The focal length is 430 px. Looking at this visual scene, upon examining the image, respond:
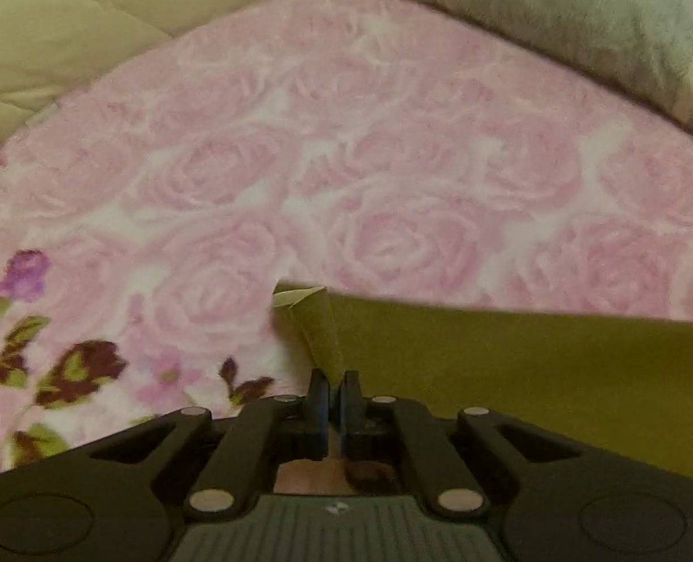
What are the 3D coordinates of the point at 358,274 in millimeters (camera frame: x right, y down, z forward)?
(6, -3, 227)

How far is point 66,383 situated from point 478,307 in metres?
0.224

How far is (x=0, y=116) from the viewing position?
36.9 centimetres

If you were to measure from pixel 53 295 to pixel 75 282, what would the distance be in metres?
0.019

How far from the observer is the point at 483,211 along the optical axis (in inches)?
9.90

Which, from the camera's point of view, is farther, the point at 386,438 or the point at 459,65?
the point at 459,65

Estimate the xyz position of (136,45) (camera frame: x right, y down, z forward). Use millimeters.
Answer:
(-270, -306, 443)

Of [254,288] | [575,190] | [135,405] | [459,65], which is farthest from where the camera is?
[459,65]

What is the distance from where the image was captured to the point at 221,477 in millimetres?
67

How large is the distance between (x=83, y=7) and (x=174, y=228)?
14.94 inches

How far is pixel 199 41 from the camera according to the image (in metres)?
0.440

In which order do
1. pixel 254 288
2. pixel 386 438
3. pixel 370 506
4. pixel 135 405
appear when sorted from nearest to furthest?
pixel 370 506 < pixel 386 438 < pixel 135 405 < pixel 254 288

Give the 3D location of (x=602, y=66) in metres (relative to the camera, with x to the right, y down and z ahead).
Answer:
(0.266, -0.221, 0.342)

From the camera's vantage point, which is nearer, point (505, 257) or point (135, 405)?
point (135, 405)

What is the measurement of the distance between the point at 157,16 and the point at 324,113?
1.082ft

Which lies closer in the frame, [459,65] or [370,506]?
[370,506]

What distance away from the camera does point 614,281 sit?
21.6 cm

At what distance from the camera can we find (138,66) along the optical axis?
41.9 cm

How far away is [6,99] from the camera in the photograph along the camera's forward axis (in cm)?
36.7

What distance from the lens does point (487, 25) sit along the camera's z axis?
41.0cm

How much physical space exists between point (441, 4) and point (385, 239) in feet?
1.255

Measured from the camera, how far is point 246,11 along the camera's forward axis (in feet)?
1.608

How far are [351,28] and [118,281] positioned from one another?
37.2 cm
